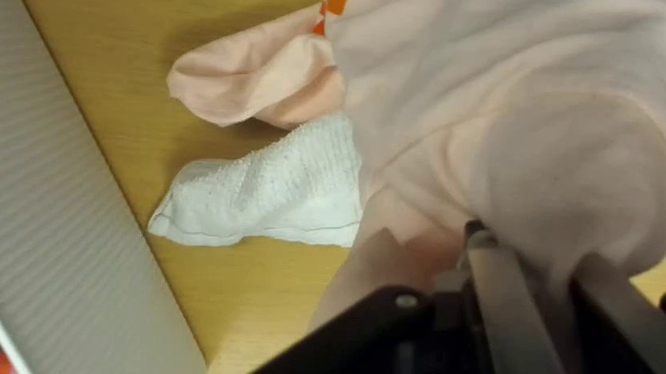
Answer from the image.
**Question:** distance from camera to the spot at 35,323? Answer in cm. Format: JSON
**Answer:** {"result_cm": 30.6}

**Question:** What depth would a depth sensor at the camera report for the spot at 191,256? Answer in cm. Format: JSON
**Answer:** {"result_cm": 45.1}

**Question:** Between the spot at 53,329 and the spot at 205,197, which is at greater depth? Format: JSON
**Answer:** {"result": "spot at 205,197"}

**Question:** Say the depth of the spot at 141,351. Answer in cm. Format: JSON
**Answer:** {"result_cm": 39.1}

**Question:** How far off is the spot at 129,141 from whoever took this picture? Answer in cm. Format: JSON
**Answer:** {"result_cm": 42.3}

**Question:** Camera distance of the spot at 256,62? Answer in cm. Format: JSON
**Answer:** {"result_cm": 34.9}

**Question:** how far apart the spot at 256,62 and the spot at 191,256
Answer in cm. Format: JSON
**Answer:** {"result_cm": 17.1}

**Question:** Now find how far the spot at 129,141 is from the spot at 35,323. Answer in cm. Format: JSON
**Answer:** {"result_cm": 15.3}

